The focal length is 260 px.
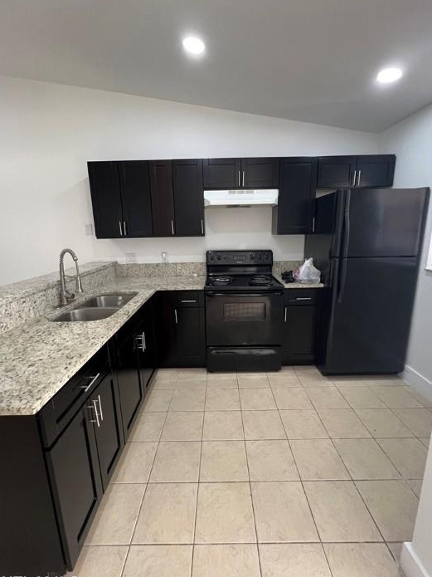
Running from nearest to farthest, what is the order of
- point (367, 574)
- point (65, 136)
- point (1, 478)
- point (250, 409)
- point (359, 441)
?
1. point (1, 478)
2. point (367, 574)
3. point (359, 441)
4. point (250, 409)
5. point (65, 136)

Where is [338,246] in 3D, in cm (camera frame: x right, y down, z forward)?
(111, -38, 231)

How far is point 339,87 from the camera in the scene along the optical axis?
205cm

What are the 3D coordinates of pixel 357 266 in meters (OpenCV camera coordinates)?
(1.29, -0.21, 2.33)

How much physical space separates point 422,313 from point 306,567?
2.13 meters

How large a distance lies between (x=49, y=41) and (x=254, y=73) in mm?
1614

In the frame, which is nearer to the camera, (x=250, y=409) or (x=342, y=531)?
(x=342, y=531)

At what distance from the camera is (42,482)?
988 mm

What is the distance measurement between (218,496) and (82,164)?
332cm

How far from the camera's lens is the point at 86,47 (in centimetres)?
198

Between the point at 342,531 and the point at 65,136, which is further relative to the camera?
the point at 65,136

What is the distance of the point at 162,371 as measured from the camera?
280cm

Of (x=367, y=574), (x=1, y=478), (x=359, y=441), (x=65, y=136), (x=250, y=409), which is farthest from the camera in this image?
(x=65, y=136)

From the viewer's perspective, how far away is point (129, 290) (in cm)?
246

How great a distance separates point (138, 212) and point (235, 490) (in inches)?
98.0

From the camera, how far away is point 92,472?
4.29ft

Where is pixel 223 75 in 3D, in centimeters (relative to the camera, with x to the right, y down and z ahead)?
(6, -177, 211)

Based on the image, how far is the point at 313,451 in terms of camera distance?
1.79 meters

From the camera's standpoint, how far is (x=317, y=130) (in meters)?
2.82

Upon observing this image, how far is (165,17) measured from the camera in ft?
5.08

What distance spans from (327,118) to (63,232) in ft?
10.4

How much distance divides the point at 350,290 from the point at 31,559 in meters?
2.62

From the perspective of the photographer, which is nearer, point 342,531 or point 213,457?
point 342,531
